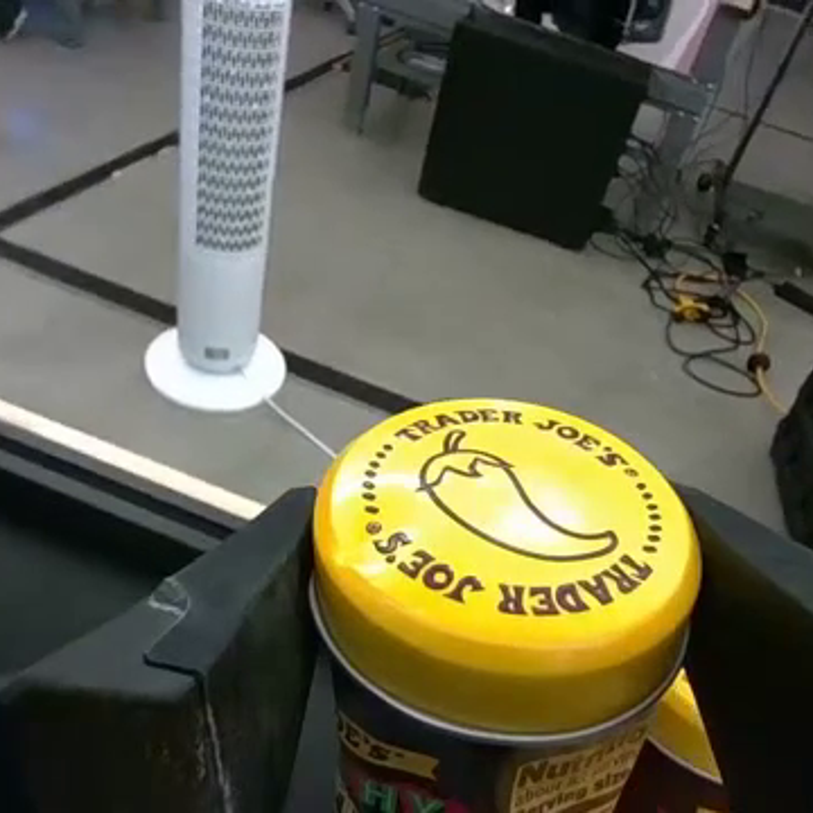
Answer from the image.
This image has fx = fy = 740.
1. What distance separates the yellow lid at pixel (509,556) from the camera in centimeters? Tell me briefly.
The depth is 8.1 cm.
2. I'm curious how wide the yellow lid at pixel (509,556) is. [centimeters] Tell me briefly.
About 4.3 cm.
